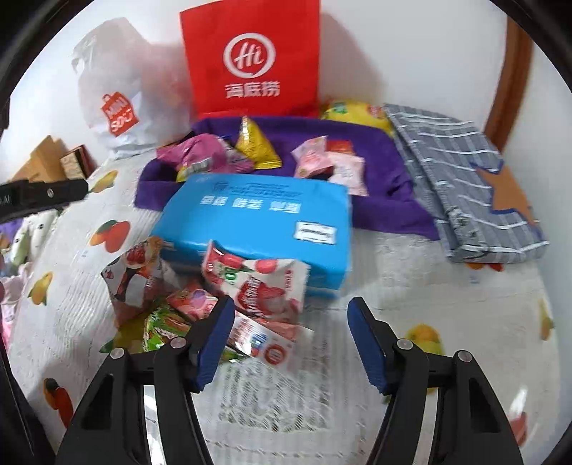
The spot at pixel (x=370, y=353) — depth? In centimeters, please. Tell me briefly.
Seen from the camera, the spot at pixel (x=370, y=353) lies at a depth of 7.8 cm.
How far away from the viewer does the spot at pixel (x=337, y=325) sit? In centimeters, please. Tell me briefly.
In camera coordinates, the spot at pixel (x=337, y=325) has a depth of 16.4 cm.
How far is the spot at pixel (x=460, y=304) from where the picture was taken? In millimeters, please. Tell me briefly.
The spot at pixel (x=460, y=304) is at a depth of 165 mm.
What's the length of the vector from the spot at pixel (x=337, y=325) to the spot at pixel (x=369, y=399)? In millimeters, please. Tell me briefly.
Straight-line distance, the spot at pixel (x=337, y=325) to the spot at pixel (x=369, y=399): 66 mm.
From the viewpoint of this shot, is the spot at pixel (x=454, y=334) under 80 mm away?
no
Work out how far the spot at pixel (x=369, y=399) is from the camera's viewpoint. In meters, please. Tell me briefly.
The spot at pixel (x=369, y=399) sits 0.123 m from the camera.
